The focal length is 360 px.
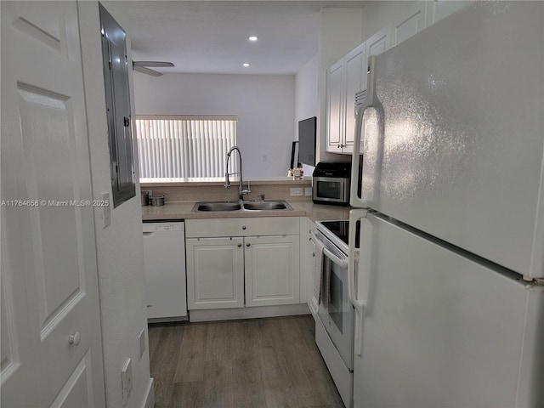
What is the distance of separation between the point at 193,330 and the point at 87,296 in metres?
1.85

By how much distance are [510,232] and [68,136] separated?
108cm

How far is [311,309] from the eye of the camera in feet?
8.80

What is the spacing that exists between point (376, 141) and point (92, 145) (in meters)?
0.93

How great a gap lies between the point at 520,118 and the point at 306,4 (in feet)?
9.88

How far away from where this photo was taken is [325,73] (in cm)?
331

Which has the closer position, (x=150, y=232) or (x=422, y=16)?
(x=422, y=16)

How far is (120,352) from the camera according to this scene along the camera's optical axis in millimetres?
1485

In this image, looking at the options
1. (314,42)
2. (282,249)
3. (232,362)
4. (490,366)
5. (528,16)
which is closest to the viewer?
(528,16)

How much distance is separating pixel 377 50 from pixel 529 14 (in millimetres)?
1888

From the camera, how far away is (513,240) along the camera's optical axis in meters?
0.62

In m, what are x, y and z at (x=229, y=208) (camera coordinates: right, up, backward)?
(-0.39, -0.04, -3.35)

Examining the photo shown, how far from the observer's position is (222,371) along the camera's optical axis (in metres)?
2.33

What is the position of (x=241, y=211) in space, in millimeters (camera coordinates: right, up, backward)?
(-241, -58, -2891)

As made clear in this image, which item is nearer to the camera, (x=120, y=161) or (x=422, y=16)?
(x=120, y=161)

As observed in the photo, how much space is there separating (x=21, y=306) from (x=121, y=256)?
76 centimetres

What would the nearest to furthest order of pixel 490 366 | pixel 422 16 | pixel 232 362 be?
pixel 490 366
pixel 422 16
pixel 232 362

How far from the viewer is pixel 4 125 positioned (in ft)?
2.31

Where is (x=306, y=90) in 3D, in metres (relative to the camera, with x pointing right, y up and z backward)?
(0.55, 1.81, -5.80)

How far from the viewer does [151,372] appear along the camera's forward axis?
2297 mm

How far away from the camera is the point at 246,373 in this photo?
7.55 ft

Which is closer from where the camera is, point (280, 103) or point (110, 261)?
point (110, 261)

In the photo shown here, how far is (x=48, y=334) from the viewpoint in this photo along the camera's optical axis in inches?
33.9
